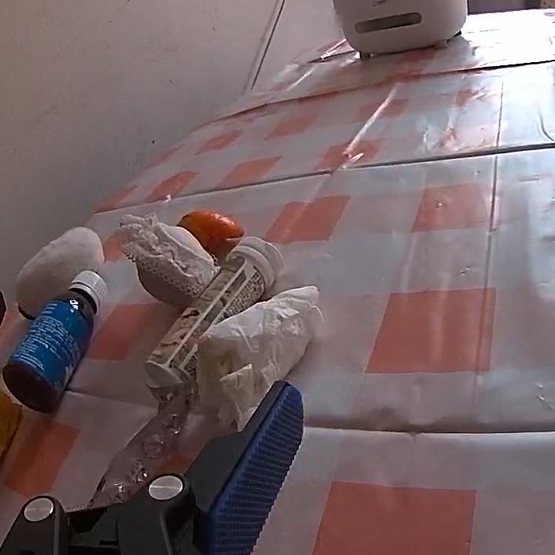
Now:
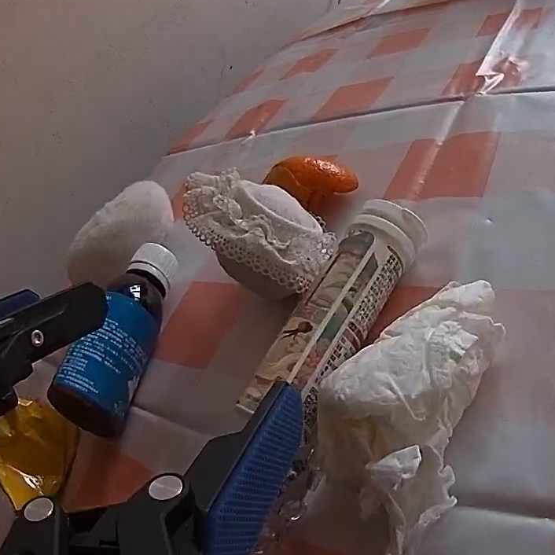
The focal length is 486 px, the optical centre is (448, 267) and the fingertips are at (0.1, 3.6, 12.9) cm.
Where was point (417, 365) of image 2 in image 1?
[256, 320]
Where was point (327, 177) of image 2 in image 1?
[221, 226]
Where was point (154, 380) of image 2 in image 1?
[85, 370]
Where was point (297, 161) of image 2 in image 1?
[200, 214]
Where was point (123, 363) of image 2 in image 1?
[64, 354]
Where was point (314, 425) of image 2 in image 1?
[195, 372]
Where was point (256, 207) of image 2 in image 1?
[168, 239]
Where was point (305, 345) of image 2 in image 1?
[193, 324]
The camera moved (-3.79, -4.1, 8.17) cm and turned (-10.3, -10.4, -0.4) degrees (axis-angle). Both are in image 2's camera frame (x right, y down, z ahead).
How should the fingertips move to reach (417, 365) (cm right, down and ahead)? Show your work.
Match in image 1: (256, 320)
Lens distortion: noticeable, but triangulation still works here
With the camera's turn undone = (256, 320) rotated by (10.3, 10.4, 0.4) degrees = (353, 231)
Shift in y = 231 − 365 = -134 px
Pixels from centre = 231 − 267 = -36 px
Depth = (focal length × move down − pixels from centre × move ahead) ÷ shift = (486 × (-4.1) − (-36) × 8.17) ÷ (-134) = (-1992.6 − (-294.12)) ÷ (-134) = -1698.48 ÷ (-134) = 12.7 cm
Right of the camera = (x − centre x) × depth ÷ focal length = (417 − 448) × 12.7 ÷ 486 = -0.8 cm
Down from the camera = (y − centre y) × depth ÷ focal length = (365 − 267) × 12.7 ÷ 486 = 2.6 cm
From the fingertips = (right, down, depth) − fingertips = (-0.8, 2.6, 12.7) − (0.1, 3.6, 12.9) = (-0.9, -1.0, -0.2) cm
Is that point where the fingertips would close? maybe
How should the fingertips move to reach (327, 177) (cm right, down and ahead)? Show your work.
Match in image 1: (221, 226)
Lens distortion: noticeable, but triangulation still works here
With the camera's turn undone = (221, 226) rotated by (10.3, 10.4, 0.4) degrees = (317, 140)
Shift in y = 140 − 177 = -37 px
Pixels from centre = 140 − 267 = -127 px
Depth = (focal length × move down − pixels from centre × move ahead) ÷ shift = (486 × (-4.1) − (-127) × 8.17) ÷ (-37) = (-1992.6 − (-1037.59)) ÷ (-37) = -955.01 ÷ (-37) = 25.8 cm
Right of the camera ≈ -6.6 cm
Down from the camera ≈ -5.0 cm
From the fingertips = (right, down, depth) − fingertips = (-6.6, -5.0, 25.8) − (0.1, 3.6, 12.9) = (-6.7, -8.6, 12.9) cm
Is that point where the fingertips would close? no
